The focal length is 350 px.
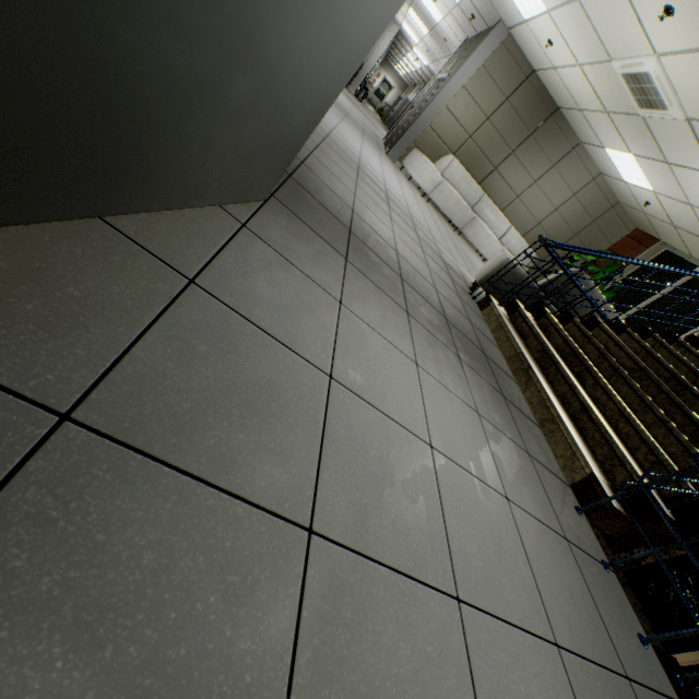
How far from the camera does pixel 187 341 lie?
826mm

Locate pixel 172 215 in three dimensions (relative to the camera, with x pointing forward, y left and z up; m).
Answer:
(1.08, 0.55, 0.41)

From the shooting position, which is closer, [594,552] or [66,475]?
[66,475]

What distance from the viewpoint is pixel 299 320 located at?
1227 mm

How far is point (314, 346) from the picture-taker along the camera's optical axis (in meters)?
1.19

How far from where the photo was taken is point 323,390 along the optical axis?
1.08 m

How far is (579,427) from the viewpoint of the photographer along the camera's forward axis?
2766 mm

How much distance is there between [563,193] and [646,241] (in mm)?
2446

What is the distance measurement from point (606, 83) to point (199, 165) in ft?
25.0

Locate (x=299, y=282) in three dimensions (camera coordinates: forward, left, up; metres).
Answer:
(1.40, 0.20, 0.27)

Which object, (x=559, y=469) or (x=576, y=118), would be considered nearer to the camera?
(x=559, y=469)

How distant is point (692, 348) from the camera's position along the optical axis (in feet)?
13.2

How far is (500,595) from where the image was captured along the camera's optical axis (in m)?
1.07

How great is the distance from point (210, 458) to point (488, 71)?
32.6ft

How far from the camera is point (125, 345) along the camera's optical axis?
0.71 metres

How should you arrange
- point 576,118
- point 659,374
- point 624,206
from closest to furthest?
point 659,374 < point 576,118 < point 624,206

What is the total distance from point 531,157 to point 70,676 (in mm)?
10730

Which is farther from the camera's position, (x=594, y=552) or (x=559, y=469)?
(x=559, y=469)

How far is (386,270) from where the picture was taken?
2377mm

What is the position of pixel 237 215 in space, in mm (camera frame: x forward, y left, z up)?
(1377, 441, 527)

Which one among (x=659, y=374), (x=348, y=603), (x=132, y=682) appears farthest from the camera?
(x=659, y=374)

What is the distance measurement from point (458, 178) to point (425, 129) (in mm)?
1385

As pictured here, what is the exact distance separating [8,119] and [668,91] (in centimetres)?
693
